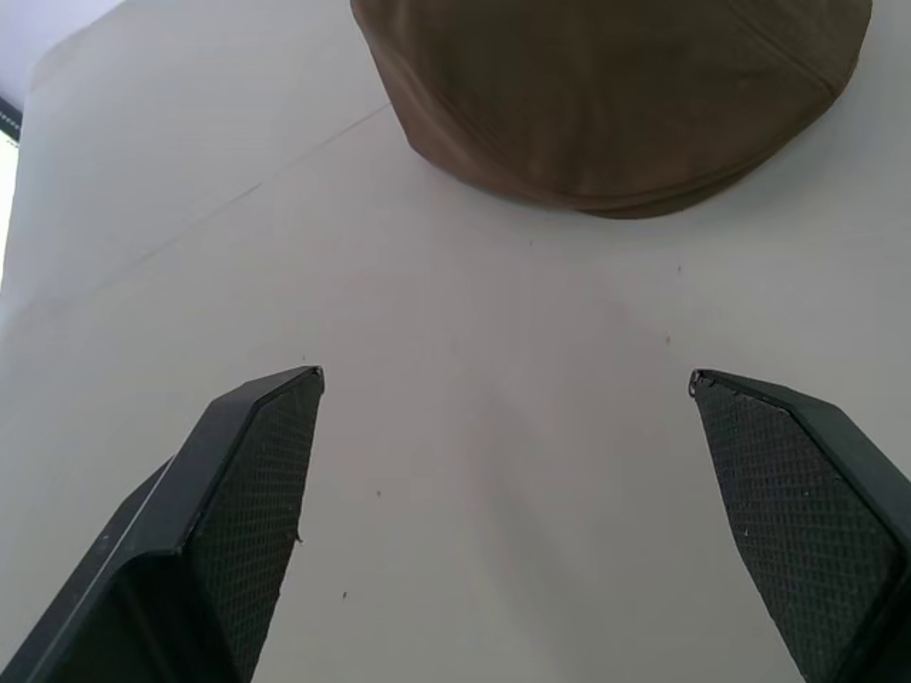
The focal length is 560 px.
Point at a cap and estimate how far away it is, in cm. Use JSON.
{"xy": [612, 86], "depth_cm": 21.2}
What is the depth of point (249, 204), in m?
0.329
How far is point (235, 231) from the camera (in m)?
0.322
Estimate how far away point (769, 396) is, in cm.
8.0
